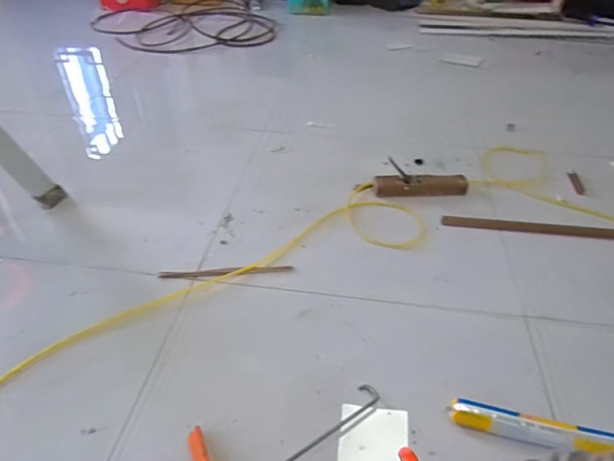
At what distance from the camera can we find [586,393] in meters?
0.877

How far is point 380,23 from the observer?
91.75 inches

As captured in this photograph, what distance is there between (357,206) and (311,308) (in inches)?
14.71

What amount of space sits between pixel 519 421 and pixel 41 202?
1267 mm

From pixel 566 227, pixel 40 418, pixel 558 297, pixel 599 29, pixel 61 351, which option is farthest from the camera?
pixel 599 29

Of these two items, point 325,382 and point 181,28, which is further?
point 181,28

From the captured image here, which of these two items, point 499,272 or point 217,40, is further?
point 217,40

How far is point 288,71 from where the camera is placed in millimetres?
2123

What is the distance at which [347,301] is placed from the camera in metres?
1.022

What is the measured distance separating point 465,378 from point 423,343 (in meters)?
0.099

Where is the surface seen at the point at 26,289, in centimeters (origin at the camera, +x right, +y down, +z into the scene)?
(-67.4, 14.1, 108.5)

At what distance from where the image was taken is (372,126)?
1871 mm

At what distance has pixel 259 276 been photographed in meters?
1.107

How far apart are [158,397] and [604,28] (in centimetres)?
251.5

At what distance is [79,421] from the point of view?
821 millimetres

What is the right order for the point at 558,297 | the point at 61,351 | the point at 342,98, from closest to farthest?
the point at 61,351 → the point at 558,297 → the point at 342,98

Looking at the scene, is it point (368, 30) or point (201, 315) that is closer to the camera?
point (201, 315)

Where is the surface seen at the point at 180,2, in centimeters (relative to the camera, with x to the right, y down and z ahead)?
(-70.1, -126.4, 250.6)

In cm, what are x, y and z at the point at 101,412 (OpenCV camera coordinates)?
(-38.2, 33.6, 83.7)

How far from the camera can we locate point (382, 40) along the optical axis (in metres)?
2.190

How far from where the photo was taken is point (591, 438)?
2.477 feet

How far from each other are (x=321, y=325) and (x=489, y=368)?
13.74 inches

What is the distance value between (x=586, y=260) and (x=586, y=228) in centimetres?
12.6
